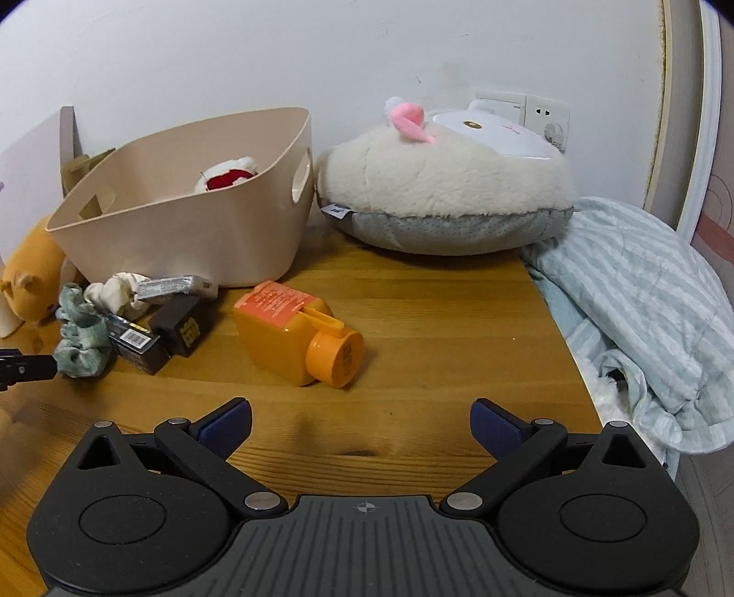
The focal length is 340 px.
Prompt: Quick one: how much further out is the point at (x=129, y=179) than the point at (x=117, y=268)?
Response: 9.3 cm

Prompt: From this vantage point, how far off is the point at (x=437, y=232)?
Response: 27.4 cm

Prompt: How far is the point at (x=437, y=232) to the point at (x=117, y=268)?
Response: 31.8 cm

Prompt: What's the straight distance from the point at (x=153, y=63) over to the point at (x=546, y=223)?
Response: 68.2 cm

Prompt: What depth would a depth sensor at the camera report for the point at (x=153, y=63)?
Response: 40.1 cm

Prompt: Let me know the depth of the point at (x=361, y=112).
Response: 48.4 cm

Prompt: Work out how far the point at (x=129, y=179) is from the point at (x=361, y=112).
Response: 37.5 cm

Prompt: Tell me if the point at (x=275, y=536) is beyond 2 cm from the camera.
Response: yep

